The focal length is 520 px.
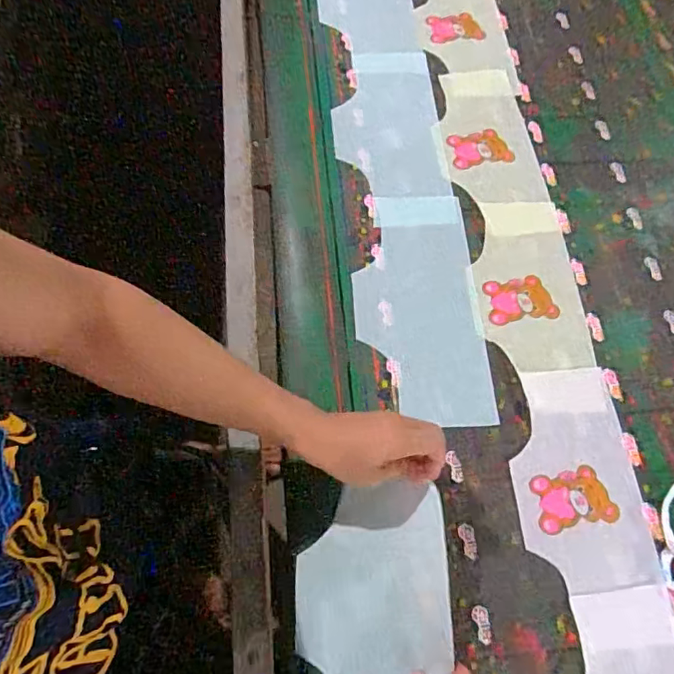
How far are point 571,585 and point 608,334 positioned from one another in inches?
11.52

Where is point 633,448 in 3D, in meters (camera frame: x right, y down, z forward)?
(0.333, 0.125, 0.585)

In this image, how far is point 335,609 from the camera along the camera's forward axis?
1.687 feet

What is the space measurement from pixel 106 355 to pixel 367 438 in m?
0.231

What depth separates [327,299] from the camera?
2.144ft

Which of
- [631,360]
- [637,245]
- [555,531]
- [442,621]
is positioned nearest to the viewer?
[442,621]

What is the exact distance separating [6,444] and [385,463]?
0.295m

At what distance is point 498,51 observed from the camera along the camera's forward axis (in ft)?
2.654

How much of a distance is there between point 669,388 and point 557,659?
0.325 m

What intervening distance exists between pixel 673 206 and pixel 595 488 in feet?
1.326

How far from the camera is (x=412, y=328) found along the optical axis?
0.632 metres

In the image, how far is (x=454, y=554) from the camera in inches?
21.13

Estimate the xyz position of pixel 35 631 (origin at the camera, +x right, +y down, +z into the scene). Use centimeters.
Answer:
(-20.2, 19.7, 34.9)

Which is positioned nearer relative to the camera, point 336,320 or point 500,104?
point 336,320

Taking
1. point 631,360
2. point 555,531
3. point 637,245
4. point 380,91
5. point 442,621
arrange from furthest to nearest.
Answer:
point 380,91
point 637,245
point 631,360
point 555,531
point 442,621

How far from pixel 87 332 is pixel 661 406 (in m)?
0.609

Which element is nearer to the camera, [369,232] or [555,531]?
[555,531]

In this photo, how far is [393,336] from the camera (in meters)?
0.630

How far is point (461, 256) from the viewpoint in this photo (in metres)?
0.670

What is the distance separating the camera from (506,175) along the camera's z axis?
72.2 centimetres

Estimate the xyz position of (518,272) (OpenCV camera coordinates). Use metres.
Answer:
(0.228, -0.081, 0.658)

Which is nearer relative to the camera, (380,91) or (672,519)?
(672,519)

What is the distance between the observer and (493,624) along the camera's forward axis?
51.9cm
